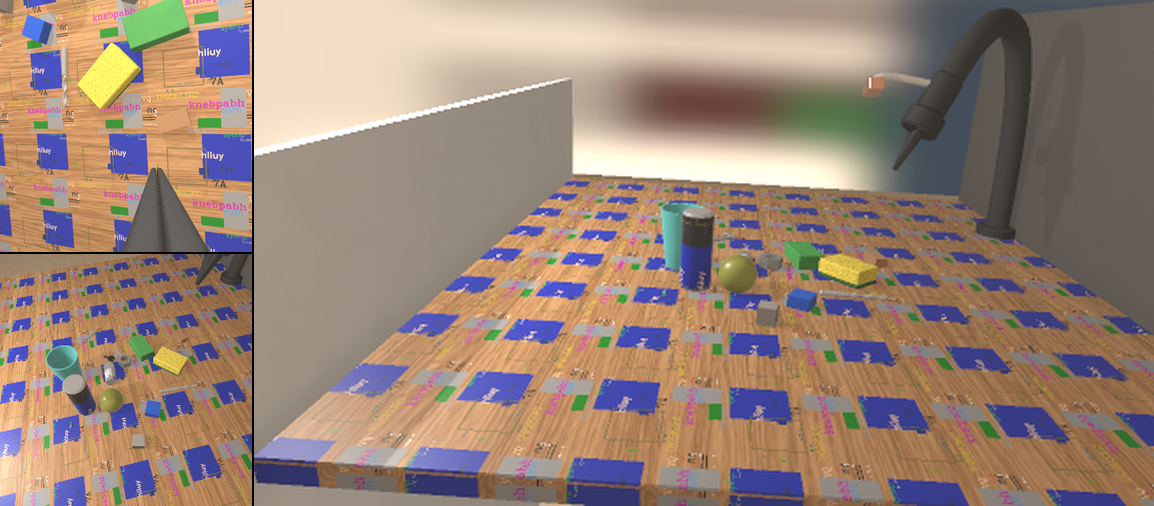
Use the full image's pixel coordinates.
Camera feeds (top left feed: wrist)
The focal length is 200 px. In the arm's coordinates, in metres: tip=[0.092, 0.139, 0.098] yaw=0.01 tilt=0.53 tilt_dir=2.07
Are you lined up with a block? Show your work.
Block: pixel (173, 120)
Spot straight below the gripper: (178, 127)
Offset right in the image ≈ -0.007 m
Offset up in the image ≈ 0.014 m
Image right, in the arm's axes = (cos(yaw), sin(yaw)) = (cos(0.01), sin(0.01)) = (1.000, 0.010)
Image up, in the arm's axes = (-sin(yaw), cos(yaw)) = (-0.010, 1.000)
Move = offset right * image right + offset up * image up = -0.007 * (1.000, 0.010) + 0.014 * (-0.010, 1.000) = (-0.007, 0.014) m
New position = tip + move = (0.092, 0.139) + (-0.007, 0.014) = (0.085, 0.153) m
Distance to move = sqrt((-0.007)^2 + 0.014^2) = 0.016 m
Lined up (within 0.02 m)? 0.016 < 0.02, so yes
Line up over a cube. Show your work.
Cube: pixel (0, 2)
Spot straight below the gripper: (178, 127)
Offset right in the image ≈ -0.317 m
Offset up in the image ≈ 0.228 m
Image right, in the arm's axes = (cos(yaw), sin(yaw)) = (cos(0.01), sin(0.01)) = (1.000, 0.010)
Image up, in the arm's axes = (-sin(yaw), cos(yaw)) = (-0.010, 1.000)
Move = offset right * image right + offset up * image up = -0.317 * (1.000, 0.010) + 0.228 * (-0.010, 1.000) = (-0.319, 0.225) m
New position = tip + move = (0.092, 0.139) + (-0.319, 0.225) = (-0.227, 0.364) m
Distance to move = sqrt((-0.319)^2 + 0.225^2) = 0.390 m
Lined up already (within 0.02 m)? 0.390 >= 0.02, so no
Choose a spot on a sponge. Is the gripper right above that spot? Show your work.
Sponge: pixel (109, 77)
Spot straight below the gripper: (178, 127)
Offset right in the image ≈ -0.103 m
Offset up in the image ≈ 0.082 m
Image right, in the arm's axes = (cos(yaw), sin(yaw)) = (cos(0.01), sin(0.01)) = (1.000, 0.010)
Image up, in the arm's axes = (-sin(yaw), cos(yaw)) = (-0.010, 1.000)
Move = offset right * image right + offset up * image up = -0.103 * (1.000, 0.010) + 0.082 * (-0.010, 1.000) = (-0.104, 0.081) m
New position = tip + move = (0.092, 0.139) + (-0.104, 0.081) = (-0.012, 0.220) m
Distance to move = sqrt((-0.104)^2 + 0.081^2) = 0.132 m
Lined up (within 0.02 m)? 0.132 >= 0.02, so no
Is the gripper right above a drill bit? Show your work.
Drill bit: pixel (64, 74)
Spot straight below the gripper: (178, 127)
Offset right in the image ≈ -0.201 m
Offset up in the image ≈ 0.093 m
Image right, in the arm's axes = (cos(yaw), sin(yaw)) = (cos(0.01), sin(0.01)) = (1.000, 0.010)
Image up, in the arm's axes = (-sin(yaw), cos(yaw)) = (-0.010, 1.000)
Move = offset right * image right + offset up * image up = -0.201 * (1.000, 0.010) + 0.093 * (-0.010, 1.000) = (-0.202, 0.091) m
New position = tip + move = (0.092, 0.139) + (-0.202, 0.091) = (-0.110, 0.230) m
Distance to move = sqrt((-0.202)^2 + 0.091^2) = 0.222 m
Lined up (within 0.02 m)? 0.222 >= 0.02, so no
